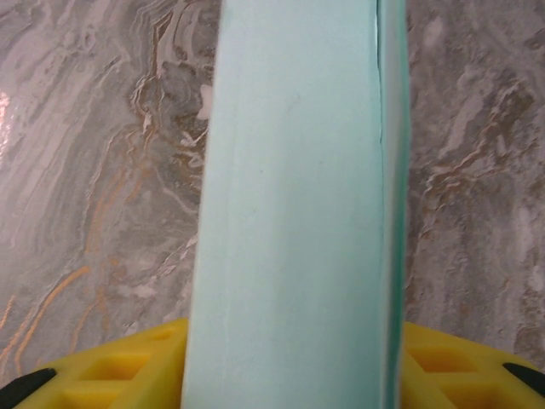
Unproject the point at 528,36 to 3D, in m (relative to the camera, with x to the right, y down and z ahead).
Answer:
(0.212, -0.141, 0.275)

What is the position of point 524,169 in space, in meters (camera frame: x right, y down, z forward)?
(0.182, -0.026, 0.238)

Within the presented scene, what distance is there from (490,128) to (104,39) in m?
0.257

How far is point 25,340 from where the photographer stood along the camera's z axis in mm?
137

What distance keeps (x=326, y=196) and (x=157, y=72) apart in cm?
16.3

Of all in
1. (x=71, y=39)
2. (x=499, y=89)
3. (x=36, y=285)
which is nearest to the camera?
(x=36, y=285)

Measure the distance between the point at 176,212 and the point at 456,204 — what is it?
17.4 centimetres

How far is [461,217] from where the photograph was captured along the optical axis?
0.212m

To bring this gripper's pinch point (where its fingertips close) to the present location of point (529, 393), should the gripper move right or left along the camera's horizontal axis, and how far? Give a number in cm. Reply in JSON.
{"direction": "right", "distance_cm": 4.1}

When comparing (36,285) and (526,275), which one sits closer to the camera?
(36,285)

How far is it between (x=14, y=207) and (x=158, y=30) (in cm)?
11.9

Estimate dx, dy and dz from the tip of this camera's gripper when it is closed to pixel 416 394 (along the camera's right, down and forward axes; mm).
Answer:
(23, -4, -38)

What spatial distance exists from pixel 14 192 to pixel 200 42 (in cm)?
12.3

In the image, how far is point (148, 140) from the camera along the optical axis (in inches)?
6.69

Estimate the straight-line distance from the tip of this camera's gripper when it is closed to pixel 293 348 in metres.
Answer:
0.046

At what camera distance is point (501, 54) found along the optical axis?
0.261m

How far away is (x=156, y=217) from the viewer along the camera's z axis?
0.162 metres

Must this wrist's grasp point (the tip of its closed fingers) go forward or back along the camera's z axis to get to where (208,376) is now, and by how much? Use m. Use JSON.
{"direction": "back", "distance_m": 0.041}

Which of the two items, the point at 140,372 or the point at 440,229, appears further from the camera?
the point at 440,229

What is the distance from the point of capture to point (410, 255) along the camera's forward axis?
0.642 ft

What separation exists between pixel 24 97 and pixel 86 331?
114 mm

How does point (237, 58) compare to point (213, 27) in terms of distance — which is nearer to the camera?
point (237, 58)

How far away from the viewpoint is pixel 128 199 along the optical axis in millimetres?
161

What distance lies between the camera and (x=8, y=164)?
150 millimetres

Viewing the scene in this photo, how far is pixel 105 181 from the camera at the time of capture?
16.0cm

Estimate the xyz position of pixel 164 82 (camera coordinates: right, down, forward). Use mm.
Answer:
(-59, -67, 180)

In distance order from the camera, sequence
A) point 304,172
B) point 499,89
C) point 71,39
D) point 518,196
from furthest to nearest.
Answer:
point 499,89
point 518,196
point 71,39
point 304,172
